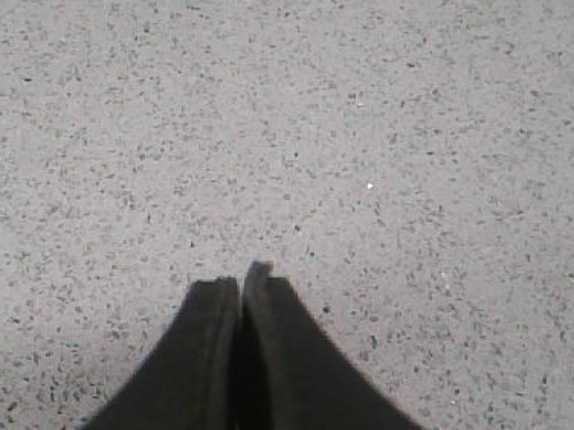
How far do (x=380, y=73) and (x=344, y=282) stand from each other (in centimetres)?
9.7

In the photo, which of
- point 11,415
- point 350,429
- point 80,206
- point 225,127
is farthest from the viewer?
point 225,127

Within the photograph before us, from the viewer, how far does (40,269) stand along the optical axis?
0.27 meters

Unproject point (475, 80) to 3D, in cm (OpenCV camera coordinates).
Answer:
(8.1, -5.9, 32.7)

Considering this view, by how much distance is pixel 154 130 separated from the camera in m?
0.30

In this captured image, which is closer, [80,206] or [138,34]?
[80,206]

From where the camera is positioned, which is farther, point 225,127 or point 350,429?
point 225,127

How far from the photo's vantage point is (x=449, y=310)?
0.28m

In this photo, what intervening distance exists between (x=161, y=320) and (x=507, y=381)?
12.4cm

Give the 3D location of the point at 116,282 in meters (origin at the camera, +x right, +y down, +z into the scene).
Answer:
(-0.062, 0.025, 0.274)

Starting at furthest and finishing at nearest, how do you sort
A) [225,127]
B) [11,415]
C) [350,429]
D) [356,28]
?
1. [356,28]
2. [225,127]
3. [11,415]
4. [350,429]

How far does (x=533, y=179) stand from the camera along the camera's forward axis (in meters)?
0.31

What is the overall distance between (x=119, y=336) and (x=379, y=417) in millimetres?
199

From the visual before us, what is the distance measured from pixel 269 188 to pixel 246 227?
0.02 meters

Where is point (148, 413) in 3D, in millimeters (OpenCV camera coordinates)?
(-15, 21, 80)

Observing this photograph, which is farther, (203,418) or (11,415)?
(11,415)

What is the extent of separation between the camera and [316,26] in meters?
0.33

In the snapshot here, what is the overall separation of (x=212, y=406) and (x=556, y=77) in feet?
0.95

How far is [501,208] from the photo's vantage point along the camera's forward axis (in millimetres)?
304

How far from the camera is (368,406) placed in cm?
8.3

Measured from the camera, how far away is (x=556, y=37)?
1.120 ft

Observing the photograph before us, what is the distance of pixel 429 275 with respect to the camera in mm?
289

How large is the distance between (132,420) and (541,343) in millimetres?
233
